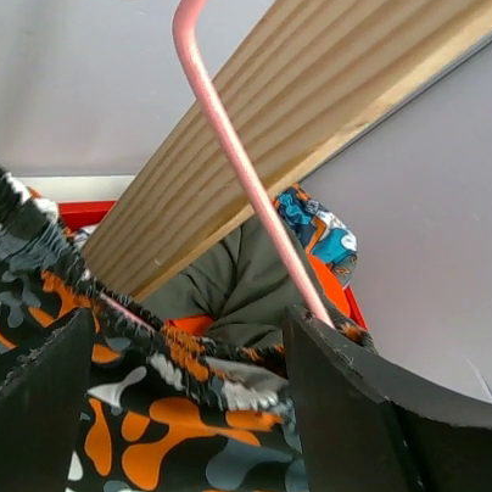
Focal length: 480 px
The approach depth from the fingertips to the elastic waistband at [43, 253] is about 2.2 cm.
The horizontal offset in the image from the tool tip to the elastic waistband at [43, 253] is 4.9 cm to the left.
